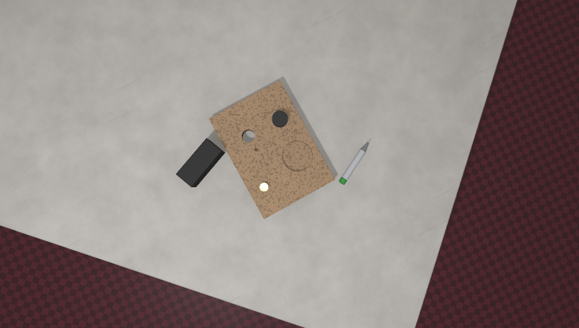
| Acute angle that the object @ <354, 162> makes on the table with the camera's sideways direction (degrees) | 56 |
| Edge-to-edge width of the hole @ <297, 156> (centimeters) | 5.3 |
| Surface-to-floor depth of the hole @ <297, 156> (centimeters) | 0.6 |
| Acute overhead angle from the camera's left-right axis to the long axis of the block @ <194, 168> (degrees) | 50 |
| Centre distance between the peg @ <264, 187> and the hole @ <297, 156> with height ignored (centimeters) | 7.8 |
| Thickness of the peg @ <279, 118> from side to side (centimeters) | 2.8 |
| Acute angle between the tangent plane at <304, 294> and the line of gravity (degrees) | 90 |
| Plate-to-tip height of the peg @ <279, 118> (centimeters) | 1.1 |
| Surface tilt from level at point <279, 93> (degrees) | 0 |
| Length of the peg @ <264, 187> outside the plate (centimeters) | 0.6 |
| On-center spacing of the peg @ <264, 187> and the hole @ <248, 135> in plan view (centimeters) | 9.3 |
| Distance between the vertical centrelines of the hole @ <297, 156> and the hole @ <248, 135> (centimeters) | 9.2 |
